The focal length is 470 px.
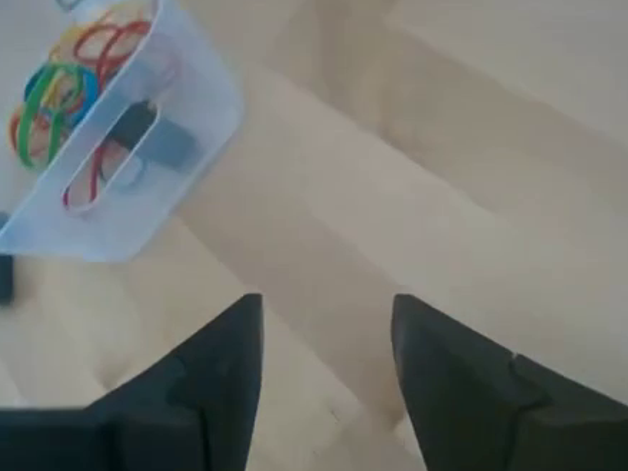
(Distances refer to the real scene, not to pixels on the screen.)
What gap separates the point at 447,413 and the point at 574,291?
11.5cm

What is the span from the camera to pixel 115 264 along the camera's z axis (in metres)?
0.254

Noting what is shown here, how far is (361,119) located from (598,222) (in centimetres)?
10.6

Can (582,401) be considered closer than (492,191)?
Yes

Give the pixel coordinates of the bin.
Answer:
(76, 130)

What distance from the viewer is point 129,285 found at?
0.809 ft

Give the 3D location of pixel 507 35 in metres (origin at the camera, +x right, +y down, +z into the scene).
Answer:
(0.083, -0.086, 0.205)

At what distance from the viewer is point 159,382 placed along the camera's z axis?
0.063 meters

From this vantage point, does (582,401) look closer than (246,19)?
Yes

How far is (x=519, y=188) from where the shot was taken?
18.9 centimetres

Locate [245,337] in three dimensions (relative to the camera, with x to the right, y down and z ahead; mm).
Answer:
(-12, 18, 81)

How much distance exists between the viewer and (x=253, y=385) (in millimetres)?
90

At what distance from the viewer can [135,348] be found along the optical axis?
236mm

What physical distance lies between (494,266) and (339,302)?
6.4cm

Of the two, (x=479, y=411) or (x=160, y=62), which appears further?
(x=160, y=62)

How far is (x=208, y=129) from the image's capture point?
240mm

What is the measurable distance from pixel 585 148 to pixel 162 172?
196mm

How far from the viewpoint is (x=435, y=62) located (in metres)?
0.214
